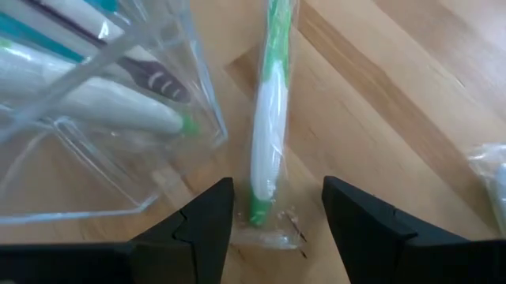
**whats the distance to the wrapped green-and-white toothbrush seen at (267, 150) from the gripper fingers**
1.8 cm

